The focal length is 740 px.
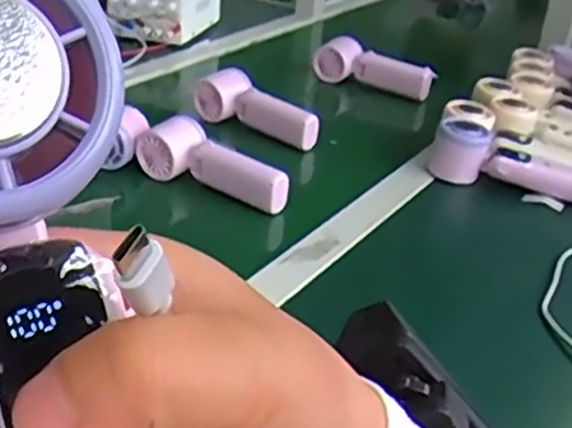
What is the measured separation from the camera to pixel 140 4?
1169 millimetres

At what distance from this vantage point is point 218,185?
74.9 centimetres

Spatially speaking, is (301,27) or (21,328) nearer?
(21,328)

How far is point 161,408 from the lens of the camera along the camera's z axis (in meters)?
0.134

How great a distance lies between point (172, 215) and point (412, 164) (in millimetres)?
271

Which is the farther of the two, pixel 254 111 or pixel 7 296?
pixel 254 111

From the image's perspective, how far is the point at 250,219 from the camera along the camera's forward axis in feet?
2.481

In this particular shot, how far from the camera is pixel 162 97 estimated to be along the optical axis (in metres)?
1.214

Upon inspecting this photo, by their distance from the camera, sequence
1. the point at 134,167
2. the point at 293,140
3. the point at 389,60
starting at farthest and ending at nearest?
the point at 389,60 > the point at 293,140 > the point at 134,167

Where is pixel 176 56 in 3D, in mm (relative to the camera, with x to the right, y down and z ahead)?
(-174, -249, 1176)

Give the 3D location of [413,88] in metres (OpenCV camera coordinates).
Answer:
(0.179, -0.177, 1.068)

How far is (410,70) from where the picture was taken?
1.071 m

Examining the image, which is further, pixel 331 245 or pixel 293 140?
pixel 293 140

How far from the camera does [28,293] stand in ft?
0.474

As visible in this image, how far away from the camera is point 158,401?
5.25 inches

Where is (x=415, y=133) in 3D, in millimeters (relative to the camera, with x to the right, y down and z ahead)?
(189, -118, 1104)

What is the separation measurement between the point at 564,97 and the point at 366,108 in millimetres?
270

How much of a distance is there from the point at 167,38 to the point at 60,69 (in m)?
1.085

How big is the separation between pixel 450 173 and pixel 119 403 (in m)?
0.723

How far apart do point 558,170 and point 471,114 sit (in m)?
0.121

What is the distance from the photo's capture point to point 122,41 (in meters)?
1.185

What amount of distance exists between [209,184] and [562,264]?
1.130 ft

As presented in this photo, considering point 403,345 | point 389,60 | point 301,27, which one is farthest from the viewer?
point 301,27
